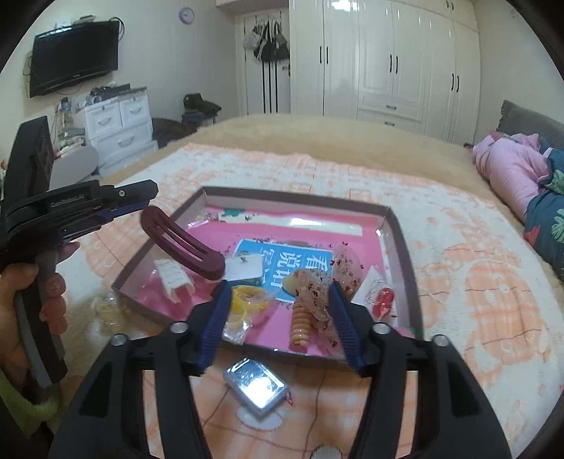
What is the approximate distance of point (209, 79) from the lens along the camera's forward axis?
2.165m

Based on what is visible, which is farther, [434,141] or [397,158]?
[434,141]

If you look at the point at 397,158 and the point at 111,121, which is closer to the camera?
the point at 397,158

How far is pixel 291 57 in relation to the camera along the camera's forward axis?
1.929m

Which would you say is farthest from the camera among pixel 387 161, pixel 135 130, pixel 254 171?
pixel 135 130

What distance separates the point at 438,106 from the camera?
65.57 inches

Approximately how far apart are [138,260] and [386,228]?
33.1 cm

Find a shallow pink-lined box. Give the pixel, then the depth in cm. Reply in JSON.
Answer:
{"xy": [397, 226], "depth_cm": 25.7}

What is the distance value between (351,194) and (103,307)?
16.19 inches

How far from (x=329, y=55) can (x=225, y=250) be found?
2611 mm

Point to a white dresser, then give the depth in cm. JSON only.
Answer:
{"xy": [120, 124], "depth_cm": 102.7}

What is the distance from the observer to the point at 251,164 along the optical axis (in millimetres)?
520

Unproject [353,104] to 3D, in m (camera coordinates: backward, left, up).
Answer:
(-2.073, -0.840, 1.468)

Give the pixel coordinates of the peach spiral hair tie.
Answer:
(301, 325)

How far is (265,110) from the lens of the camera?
2932mm

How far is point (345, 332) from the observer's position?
8.2cm

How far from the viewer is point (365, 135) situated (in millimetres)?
894

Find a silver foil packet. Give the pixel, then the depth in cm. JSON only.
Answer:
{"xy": [256, 385], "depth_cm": 12.9}

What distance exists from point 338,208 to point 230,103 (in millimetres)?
3186

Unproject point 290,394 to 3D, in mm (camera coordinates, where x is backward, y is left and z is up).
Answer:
(-139, -9, -130)

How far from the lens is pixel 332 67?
187.8cm
